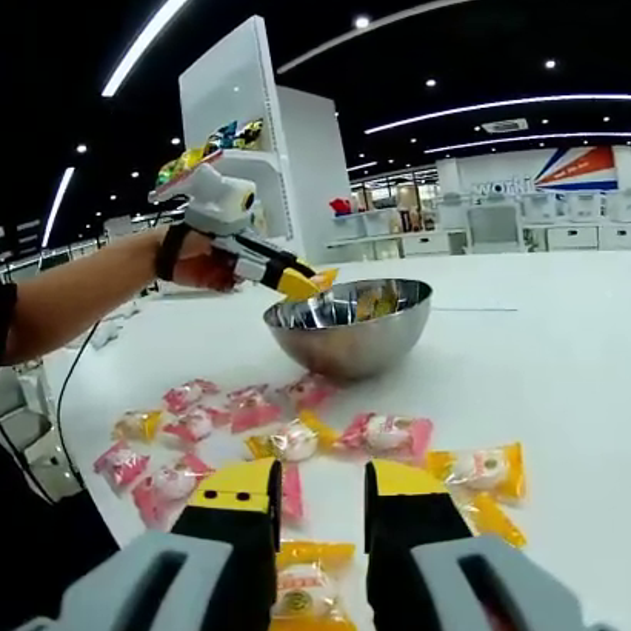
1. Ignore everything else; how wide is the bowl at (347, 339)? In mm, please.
158
